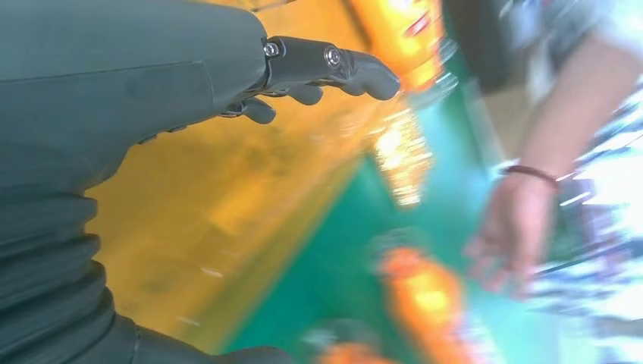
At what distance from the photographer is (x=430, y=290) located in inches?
13.07

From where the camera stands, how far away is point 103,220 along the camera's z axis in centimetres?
17.7

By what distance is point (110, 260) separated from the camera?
6.98 inches

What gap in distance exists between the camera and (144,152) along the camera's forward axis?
19.8 cm
